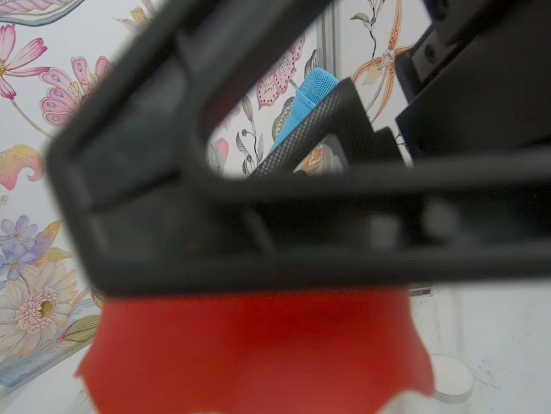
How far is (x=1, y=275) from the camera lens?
0.451 meters

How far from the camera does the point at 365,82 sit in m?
0.785

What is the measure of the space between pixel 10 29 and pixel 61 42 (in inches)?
2.10

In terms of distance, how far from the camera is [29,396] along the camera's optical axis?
0.440m

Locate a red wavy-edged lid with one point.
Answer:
(254, 371)

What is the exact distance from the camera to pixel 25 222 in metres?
0.461

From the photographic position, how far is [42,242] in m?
0.478

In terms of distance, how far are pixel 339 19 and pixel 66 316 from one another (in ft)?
2.379

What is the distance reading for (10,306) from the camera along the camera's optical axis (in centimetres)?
46.3

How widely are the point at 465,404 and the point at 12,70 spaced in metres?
0.630

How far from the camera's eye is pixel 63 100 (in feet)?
1.565

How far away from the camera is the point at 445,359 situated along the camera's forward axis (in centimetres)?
42.3

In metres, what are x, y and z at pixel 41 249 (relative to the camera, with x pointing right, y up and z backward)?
(-0.322, -0.056, -0.479)

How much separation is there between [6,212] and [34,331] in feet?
0.541

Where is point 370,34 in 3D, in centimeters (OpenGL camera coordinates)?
(18.4, 31.4, -74.7)
